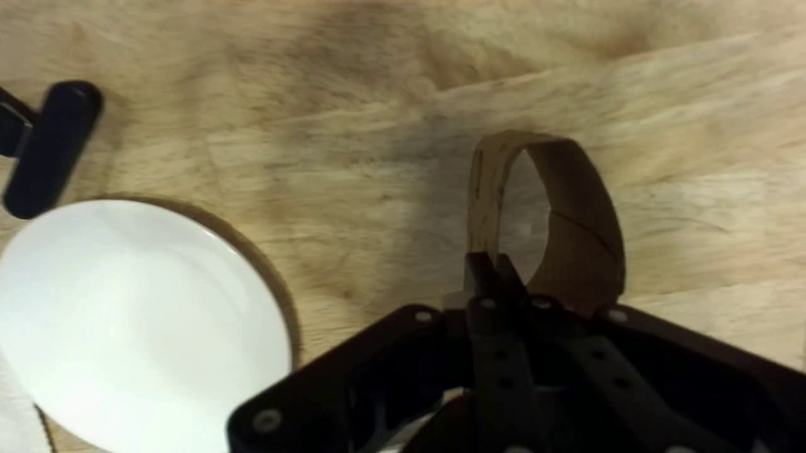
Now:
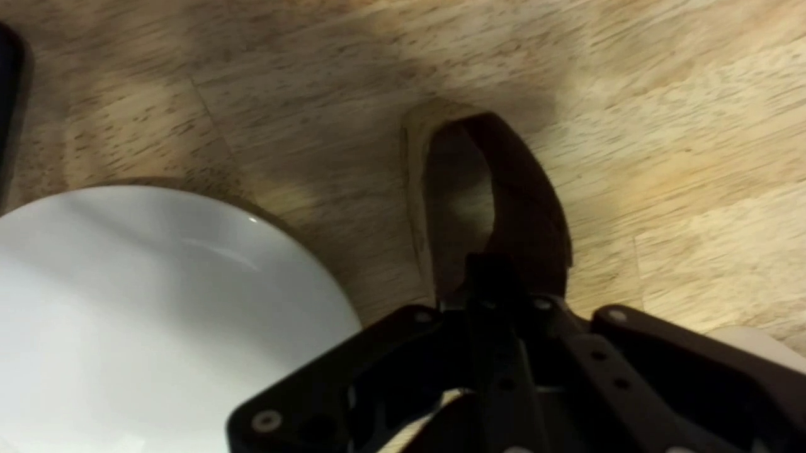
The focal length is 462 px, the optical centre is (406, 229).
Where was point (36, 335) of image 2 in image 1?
[57, 297]
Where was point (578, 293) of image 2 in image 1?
hidden
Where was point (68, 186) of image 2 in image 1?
[107, 195]
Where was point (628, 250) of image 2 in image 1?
hidden
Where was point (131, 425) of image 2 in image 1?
[105, 384]
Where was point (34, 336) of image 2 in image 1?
[55, 297]
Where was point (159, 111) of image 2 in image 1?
[179, 156]
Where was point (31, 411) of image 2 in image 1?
[37, 355]
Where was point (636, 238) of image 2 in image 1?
hidden
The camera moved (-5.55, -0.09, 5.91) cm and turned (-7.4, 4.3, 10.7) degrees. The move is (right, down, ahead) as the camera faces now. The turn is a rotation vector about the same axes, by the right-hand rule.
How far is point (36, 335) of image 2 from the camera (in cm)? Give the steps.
In image 1: (57, 297)
Lens distortion: small
With the camera's turn undone = (57, 297) rotated by (7.4, -4.3, -10.7) degrees = (22, 309)
Parallax in y = 309 - 335 = -26 px
Pixels from centre = 309 - 229 = 80 px
Depth = (focal length · move down - pixels from centre · move ahead) / parallax = (462 · (-0.09) - 80 · 5.91) / (-26) = (-41.58 - 472.8) / (-26) = -514.38 / (-26) = 19.8 cm
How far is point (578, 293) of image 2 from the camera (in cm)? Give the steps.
In image 1: hidden, so can't triangulate
Estimated depth ≈ 22.4 cm
